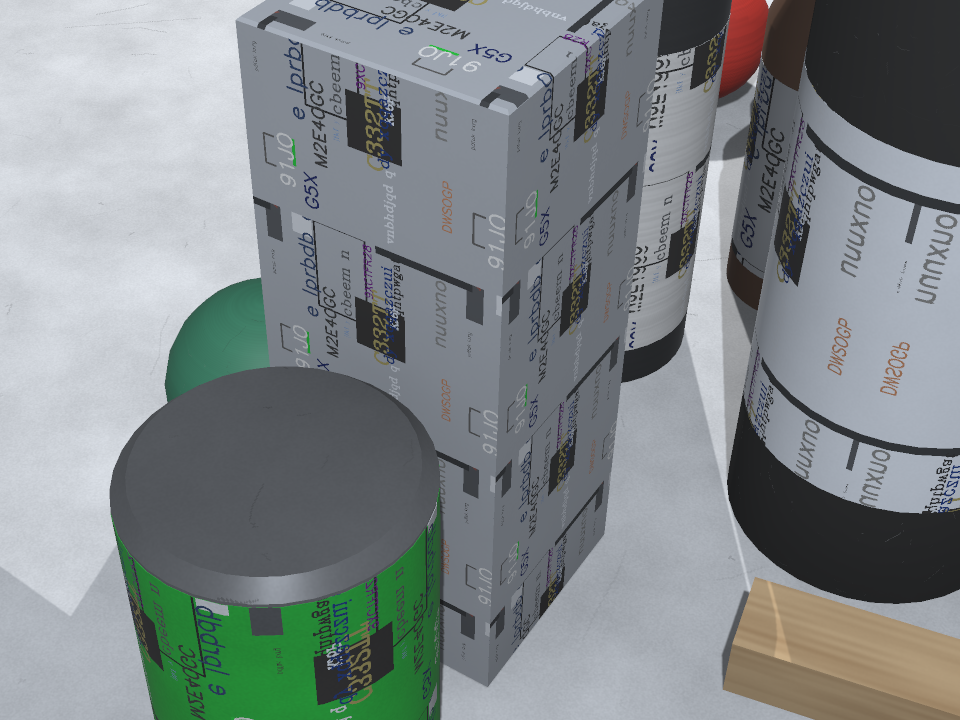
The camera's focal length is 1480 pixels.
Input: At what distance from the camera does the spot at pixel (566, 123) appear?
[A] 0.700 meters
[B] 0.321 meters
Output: [B]
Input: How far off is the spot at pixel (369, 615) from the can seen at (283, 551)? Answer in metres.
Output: 0.024 meters.
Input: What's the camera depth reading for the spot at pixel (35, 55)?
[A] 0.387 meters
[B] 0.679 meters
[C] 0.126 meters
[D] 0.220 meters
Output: [B]
